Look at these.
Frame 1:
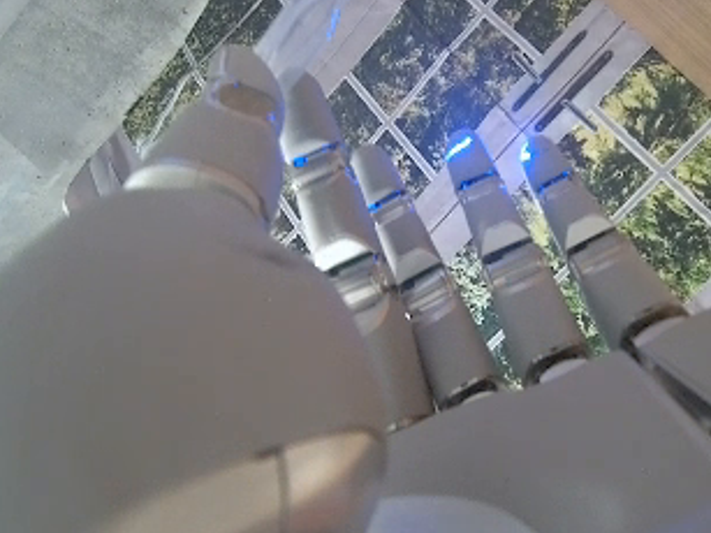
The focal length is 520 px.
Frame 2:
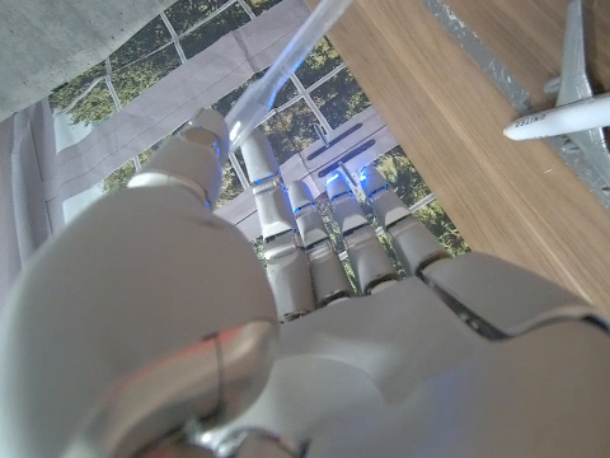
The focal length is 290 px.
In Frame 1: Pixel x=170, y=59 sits 108.1 cm from the camera.
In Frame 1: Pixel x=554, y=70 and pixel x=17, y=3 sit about 84.6 cm from each other.
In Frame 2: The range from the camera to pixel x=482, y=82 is 25.7 cm.
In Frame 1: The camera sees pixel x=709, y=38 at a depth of 44.1 cm.
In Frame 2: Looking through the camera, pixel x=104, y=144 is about 73.5 cm away.
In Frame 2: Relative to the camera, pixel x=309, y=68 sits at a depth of 63.9 cm.
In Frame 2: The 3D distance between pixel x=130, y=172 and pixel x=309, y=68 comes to 45.6 cm.
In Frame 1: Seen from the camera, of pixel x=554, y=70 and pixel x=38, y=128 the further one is pixel x=38, y=128.
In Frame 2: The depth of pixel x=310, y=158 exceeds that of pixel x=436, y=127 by 19.5 cm.
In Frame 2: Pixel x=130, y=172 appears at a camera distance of 68.2 cm.
